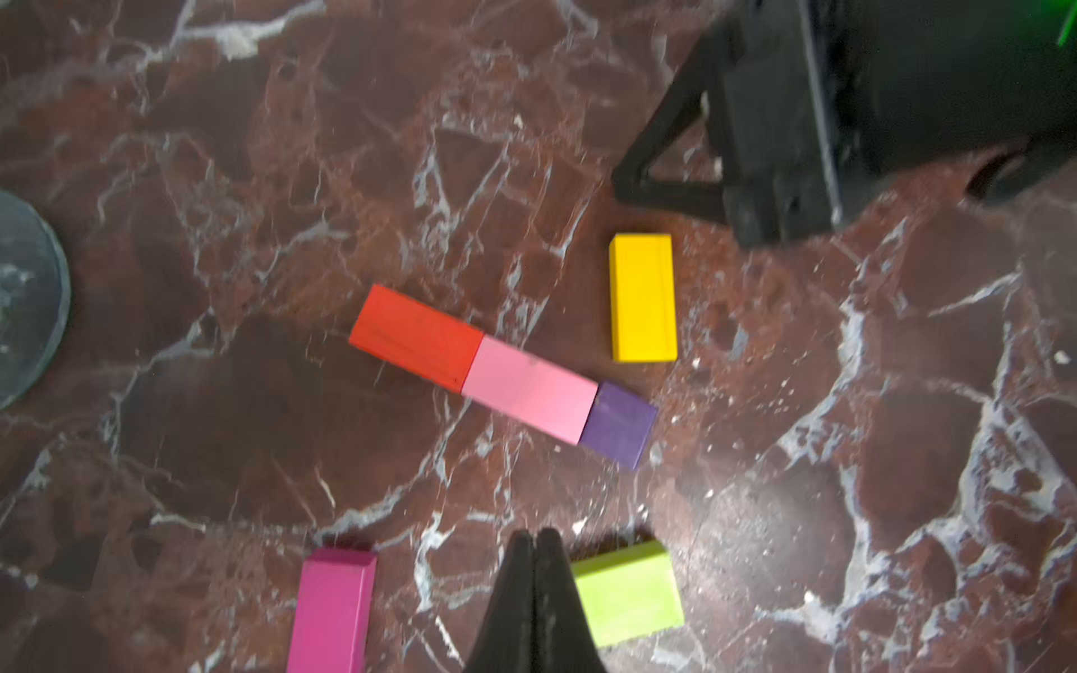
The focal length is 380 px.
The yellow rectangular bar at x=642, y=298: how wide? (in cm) 3.2cm, roughly.
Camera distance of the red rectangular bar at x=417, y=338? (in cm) Roughly 18.2cm from the viewpoint.
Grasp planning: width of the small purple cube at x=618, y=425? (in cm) 3.0cm, roughly.
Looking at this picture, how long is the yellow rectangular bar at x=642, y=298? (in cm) Approximately 6.2cm.
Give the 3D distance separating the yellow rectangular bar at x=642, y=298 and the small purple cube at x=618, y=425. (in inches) Straight line: 2.4in.
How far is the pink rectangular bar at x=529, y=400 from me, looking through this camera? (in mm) Looks like 180mm.
